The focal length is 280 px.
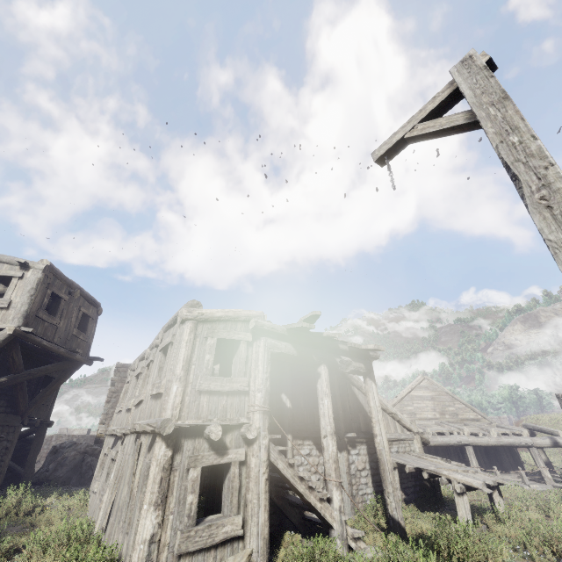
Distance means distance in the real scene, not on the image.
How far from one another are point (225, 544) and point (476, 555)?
5.61 metres

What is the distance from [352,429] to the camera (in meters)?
11.3

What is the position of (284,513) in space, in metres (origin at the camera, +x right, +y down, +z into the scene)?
(0.12, 6.82, 8.25)

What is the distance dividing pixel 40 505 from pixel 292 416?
10969 millimetres

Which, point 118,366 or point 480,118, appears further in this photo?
point 118,366

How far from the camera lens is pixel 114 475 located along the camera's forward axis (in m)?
8.05

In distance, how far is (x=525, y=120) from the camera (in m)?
2.48

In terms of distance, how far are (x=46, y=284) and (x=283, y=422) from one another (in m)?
11.0

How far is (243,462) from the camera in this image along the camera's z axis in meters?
6.57

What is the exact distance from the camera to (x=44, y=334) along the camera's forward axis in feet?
37.7

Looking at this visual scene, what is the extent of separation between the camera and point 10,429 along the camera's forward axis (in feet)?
40.8

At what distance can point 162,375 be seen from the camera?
23.1ft

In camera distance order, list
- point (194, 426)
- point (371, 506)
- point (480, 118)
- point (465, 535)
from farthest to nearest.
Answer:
point (371, 506)
point (465, 535)
point (194, 426)
point (480, 118)

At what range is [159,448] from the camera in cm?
570

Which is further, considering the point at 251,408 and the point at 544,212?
the point at 251,408

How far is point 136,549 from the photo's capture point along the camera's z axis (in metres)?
4.91

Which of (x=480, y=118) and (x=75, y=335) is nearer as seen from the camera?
(x=480, y=118)

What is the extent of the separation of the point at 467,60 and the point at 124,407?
559 inches

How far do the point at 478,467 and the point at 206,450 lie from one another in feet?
56.2

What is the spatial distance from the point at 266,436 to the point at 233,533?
1.86 metres

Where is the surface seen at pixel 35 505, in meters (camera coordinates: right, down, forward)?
(-9.06, 8.28, 10.37)

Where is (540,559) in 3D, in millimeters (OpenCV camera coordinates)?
(6017, 6465, 6516)

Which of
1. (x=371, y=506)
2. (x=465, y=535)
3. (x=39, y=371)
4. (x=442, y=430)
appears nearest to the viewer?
(x=465, y=535)
